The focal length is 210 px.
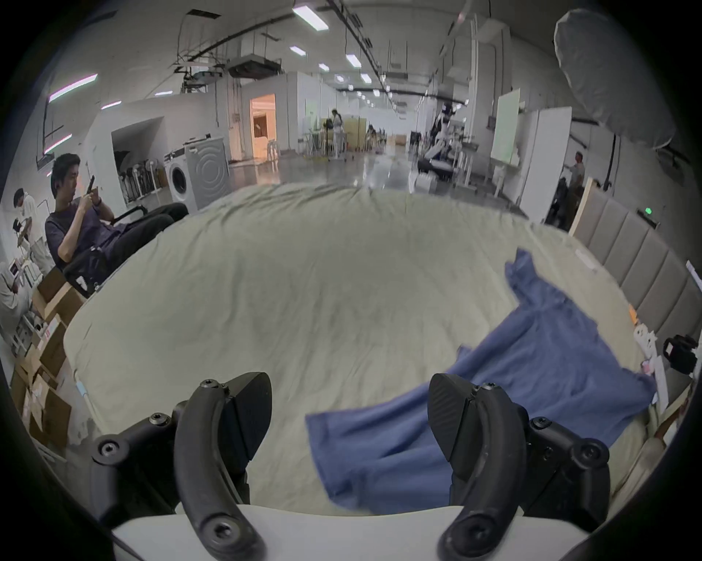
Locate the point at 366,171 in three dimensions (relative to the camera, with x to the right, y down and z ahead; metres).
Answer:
(0.294, -2.148, 3.718)

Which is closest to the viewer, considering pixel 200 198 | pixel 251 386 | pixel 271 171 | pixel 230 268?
pixel 251 386

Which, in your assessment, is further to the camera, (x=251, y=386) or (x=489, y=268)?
(x=489, y=268)

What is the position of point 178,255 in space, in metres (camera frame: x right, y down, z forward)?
(-0.499, -0.075, 0.463)

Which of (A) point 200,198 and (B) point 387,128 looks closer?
(A) point 200,198

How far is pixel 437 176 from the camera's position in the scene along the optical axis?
3.414 meters

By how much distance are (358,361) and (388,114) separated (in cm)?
735.1

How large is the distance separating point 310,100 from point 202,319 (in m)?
7.652

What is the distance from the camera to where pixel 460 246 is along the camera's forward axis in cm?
53.1

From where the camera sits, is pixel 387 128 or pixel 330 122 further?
pixel 387 128

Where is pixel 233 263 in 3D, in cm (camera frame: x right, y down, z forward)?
(-27.4, -4.2, 43.5)

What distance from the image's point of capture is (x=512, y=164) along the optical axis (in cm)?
244.9

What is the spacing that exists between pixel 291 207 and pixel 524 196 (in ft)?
11.808

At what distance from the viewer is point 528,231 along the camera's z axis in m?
0.704

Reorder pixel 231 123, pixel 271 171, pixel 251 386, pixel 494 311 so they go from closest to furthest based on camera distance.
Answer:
pixel 251 386 → pixel 494 311 → pixel 271 171 → pixel 231 123

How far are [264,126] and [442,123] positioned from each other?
567.5 centimetres

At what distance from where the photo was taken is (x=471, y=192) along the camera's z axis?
3.064 metres

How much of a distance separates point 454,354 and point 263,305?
12.74 inches

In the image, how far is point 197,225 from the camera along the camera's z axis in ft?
2.023

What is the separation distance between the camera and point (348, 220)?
623 millimetres

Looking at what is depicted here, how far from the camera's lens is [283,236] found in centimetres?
53.4

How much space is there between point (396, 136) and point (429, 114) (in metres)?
1.309

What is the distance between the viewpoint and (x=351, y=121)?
5.452 m
